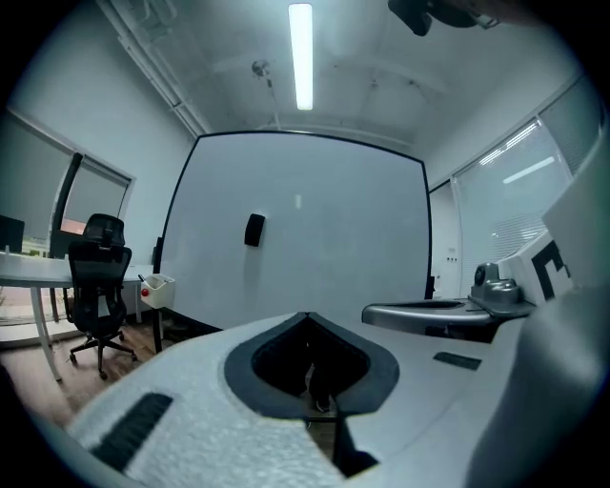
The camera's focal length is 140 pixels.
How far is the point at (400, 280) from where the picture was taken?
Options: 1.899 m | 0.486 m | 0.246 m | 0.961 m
0.486 m
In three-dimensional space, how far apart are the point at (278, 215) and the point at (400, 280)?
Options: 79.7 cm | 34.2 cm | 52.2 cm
52.2 cm
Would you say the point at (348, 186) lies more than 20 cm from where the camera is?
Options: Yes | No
Yes
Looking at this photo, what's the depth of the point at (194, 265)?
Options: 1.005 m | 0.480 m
0.480 m
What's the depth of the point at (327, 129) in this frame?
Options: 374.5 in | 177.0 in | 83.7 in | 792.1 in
83.7 in
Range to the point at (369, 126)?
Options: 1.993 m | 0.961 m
1.993 m
